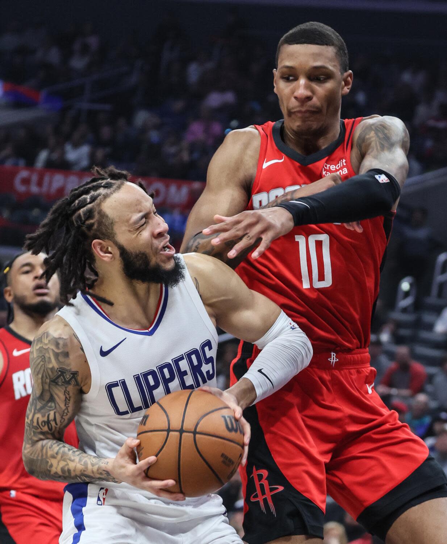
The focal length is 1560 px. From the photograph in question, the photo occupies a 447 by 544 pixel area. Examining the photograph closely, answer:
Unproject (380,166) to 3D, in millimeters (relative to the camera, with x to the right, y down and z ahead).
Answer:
(640, -431, 6344)

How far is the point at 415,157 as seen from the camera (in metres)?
25.3

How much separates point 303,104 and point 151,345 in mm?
1283

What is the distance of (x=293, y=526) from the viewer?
5949 mm

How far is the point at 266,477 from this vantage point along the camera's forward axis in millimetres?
6180

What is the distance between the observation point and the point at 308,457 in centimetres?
617

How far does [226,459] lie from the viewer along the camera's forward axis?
5.21 metres

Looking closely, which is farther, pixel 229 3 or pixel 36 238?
pixel 229 3

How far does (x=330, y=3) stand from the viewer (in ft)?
100

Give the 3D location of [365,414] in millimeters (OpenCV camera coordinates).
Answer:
(587, 588, 6418)

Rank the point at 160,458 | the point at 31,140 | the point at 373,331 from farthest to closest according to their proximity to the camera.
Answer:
the point at 31,140 > the point at 373,331 > the point at 160,458

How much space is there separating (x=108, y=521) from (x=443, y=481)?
1.44m

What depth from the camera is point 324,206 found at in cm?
580

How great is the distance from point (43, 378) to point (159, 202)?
1619 centimetres

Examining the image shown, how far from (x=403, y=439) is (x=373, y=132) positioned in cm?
133

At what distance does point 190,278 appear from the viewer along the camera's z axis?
6180mm

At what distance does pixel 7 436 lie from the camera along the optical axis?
27.8 ft

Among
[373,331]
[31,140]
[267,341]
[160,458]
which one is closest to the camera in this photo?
[160,458]

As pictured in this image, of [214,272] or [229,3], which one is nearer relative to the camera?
[214,272]

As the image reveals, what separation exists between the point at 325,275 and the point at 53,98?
970 inches

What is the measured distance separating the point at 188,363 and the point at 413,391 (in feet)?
39.2

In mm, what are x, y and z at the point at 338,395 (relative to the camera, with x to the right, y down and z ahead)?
(477, 508, 6430)
